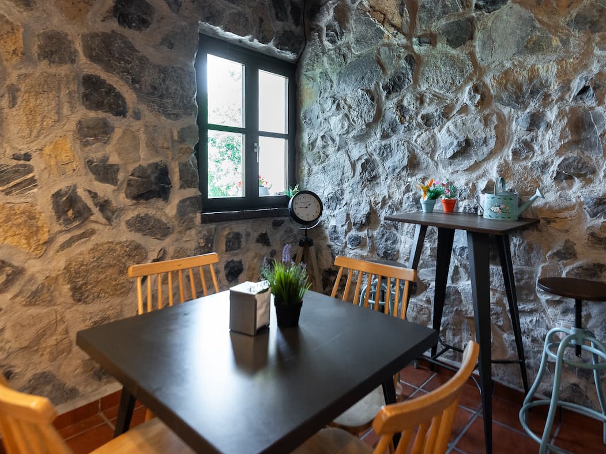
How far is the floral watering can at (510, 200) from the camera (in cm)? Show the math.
Edge pixels: (480, 196), (543, 196)
Real size ≈ 30.5 cm
Size in the image = 543 - 480 = 63 px
Focal length ≈ 380 px
Depth = focal length × real size / size in the image = 380 × 30.5 / 63 = 184.0 cm
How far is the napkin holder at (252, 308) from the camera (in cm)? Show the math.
Edge pixels: (250, 281), (250, 336)
Real size ≈ 16.5 cm
Size in the image = 336 - 281 = 55 px
Depth = focal length × real size / size in the image = 380 × 16.5 / 55 = 114.0 cm
